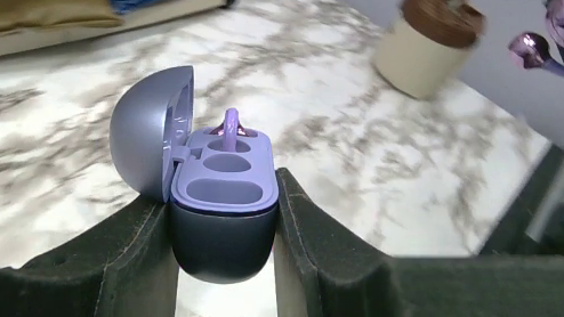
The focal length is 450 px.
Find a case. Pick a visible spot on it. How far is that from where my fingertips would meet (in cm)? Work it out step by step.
Where the fingertips would meet: pixel (228, 179), depth ~ 14.9 cm
Case: pixel (212, 173), depth ~ 11.4 cm
Ahead = object depth - fingertip depth = 11.4 - 14.9 = -3.5 cm
Right of the fingertips ~ -0.2 cm
Down from the fingertips ~ -0.6 cm
Distance = sqrt(ahead**2 + right**2 + down**2) = sqrt((-3.5)**2 + (-0.2)**2 + (-0.6)**2) = 3.6 cm
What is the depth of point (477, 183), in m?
0.516
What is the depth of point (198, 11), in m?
0.619
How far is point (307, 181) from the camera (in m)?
0.438
